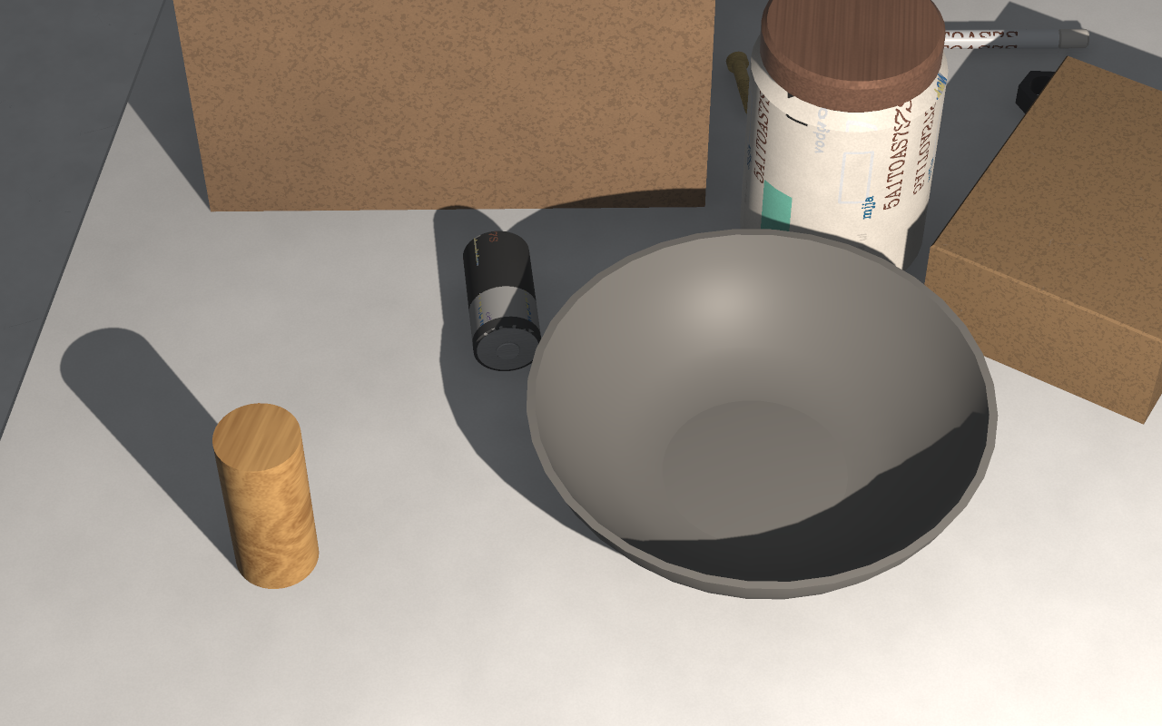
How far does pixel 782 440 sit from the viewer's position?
85.3 cm

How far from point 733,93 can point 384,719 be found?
336mm

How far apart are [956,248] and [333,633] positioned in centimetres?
26.8

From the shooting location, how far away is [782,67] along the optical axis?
0.83m

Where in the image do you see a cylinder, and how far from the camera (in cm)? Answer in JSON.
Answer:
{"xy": [266, 495], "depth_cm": 77.5}

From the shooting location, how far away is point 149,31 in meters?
2.39

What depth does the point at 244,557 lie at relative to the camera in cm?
80.6

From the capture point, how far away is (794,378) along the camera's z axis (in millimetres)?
870

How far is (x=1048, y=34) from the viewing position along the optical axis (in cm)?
99.4

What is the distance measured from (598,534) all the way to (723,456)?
89 millimetres

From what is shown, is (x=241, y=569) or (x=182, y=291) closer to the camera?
(x=241, y=569)

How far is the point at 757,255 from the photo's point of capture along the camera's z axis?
34.15 inches

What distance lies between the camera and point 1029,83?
0.97m

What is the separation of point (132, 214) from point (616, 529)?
0.26 m

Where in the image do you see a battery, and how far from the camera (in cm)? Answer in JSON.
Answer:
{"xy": [501, 300], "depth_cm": 86.9}

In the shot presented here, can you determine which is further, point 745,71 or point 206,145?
point 745,71

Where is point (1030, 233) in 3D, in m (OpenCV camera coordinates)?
(0.167, -0.048, 0.862)

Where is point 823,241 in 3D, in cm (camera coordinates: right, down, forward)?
(9.0, -4.5, 86.1)

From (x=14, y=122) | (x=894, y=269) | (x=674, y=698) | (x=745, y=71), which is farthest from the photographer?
(x=14, y=122)
